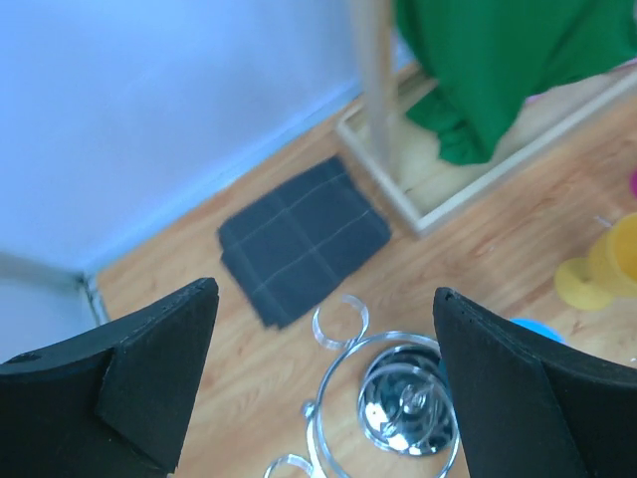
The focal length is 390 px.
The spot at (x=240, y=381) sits 58.3 cm from the camera.
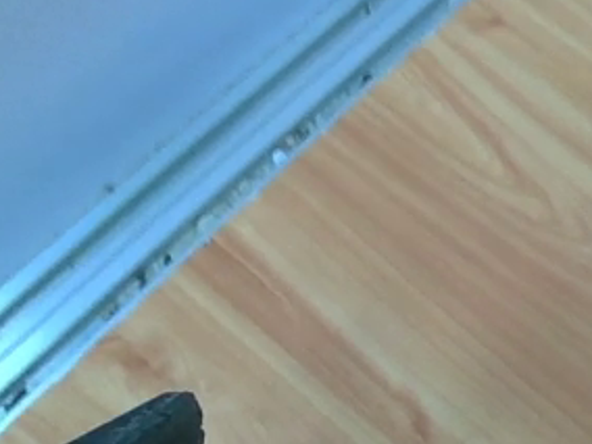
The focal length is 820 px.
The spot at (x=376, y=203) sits 34.8 cm from the camera.
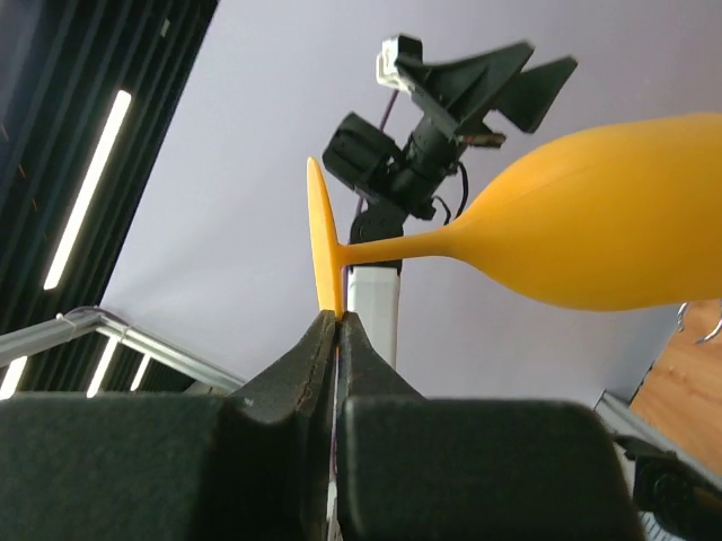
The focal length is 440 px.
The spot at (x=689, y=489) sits 45.7 cm from the camera.
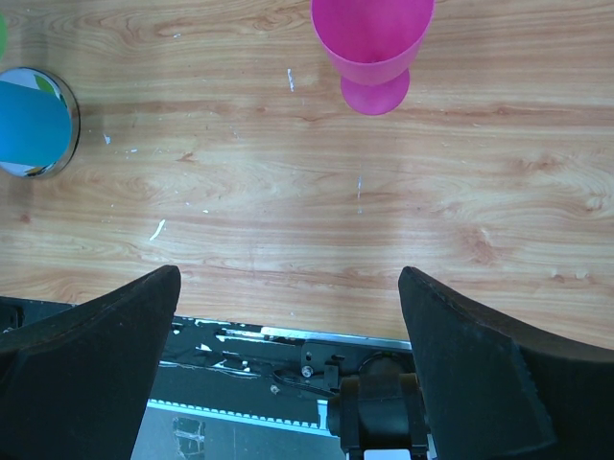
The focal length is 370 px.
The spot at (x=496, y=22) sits 38.3 cm from the camera.
